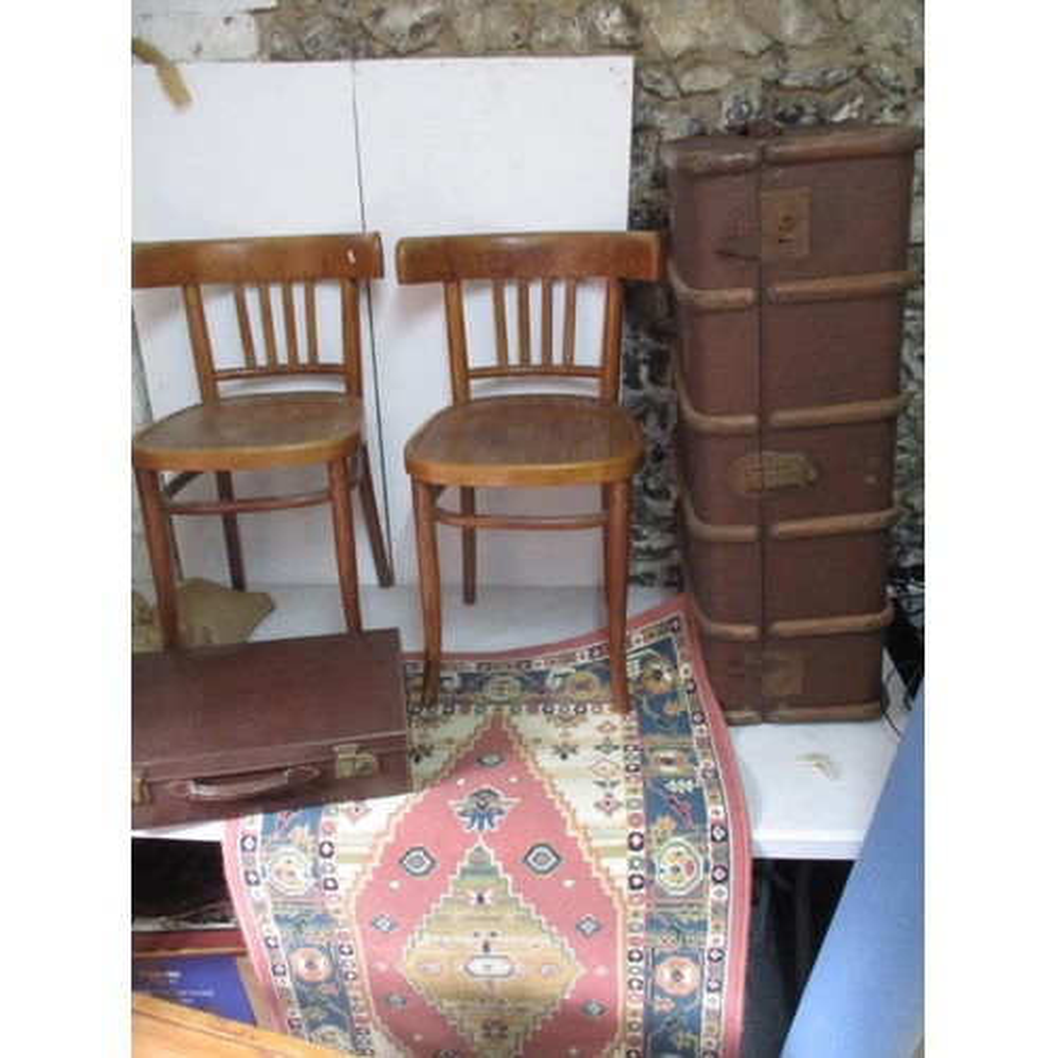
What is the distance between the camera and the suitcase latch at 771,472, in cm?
223.3 cm
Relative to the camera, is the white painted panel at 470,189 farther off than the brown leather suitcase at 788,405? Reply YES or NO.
YES
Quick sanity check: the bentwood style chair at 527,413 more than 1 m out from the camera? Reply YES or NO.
YES
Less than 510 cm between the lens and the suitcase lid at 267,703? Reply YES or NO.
YES
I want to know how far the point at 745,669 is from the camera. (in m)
2.367 m
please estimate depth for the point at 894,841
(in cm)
189.7 cm
